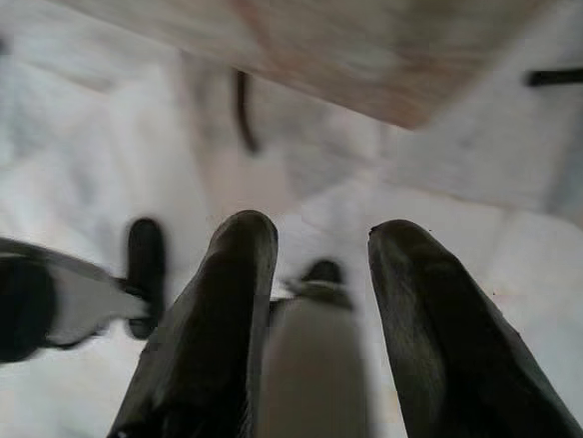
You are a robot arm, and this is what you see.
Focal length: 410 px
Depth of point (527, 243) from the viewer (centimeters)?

The depth is 60.8 cm.

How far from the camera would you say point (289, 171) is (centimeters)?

63.8 cm, roughly.

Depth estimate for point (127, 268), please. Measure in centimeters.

It's 65.2 cm away.

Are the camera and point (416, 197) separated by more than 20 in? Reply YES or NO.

YES

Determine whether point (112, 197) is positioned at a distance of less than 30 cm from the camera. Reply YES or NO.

NO

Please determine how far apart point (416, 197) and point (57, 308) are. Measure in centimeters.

49.6 cm or so.

